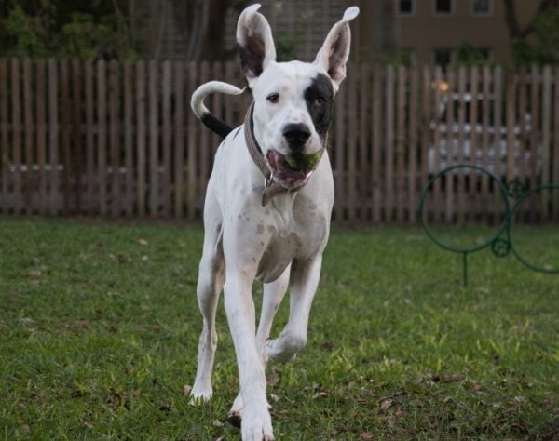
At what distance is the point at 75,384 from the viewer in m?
5.41

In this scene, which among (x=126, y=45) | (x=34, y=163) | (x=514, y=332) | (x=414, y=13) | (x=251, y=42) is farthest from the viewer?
(x=414, y=13)

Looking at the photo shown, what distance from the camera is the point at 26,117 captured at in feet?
45.6

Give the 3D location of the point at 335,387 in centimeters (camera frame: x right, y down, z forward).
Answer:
(30, 90, 562)

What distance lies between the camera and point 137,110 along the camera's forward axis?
552 inches

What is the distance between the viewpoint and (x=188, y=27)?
17422 millimetres

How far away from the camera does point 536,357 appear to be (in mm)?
6902

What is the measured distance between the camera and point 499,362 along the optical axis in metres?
6.70

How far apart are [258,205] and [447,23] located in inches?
1239

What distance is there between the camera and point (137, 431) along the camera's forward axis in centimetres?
477

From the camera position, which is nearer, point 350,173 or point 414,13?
point 350,173

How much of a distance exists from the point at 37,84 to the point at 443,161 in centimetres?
559

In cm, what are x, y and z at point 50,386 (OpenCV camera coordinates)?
(-119, 87, 544)

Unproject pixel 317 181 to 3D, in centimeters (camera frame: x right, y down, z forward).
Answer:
(16, -17, 449)

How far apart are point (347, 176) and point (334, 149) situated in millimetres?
411

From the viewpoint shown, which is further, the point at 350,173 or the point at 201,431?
the point at 350,173

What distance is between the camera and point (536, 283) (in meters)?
9.84

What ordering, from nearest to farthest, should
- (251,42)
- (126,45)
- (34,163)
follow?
(251,42) < (34,163) < (126,45)

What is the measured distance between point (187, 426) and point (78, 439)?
1.70 feet

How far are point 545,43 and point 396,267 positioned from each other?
467 inches

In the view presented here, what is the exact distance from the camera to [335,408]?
17.1 ft

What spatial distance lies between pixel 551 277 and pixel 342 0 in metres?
13.4

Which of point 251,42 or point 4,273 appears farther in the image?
point 4,273
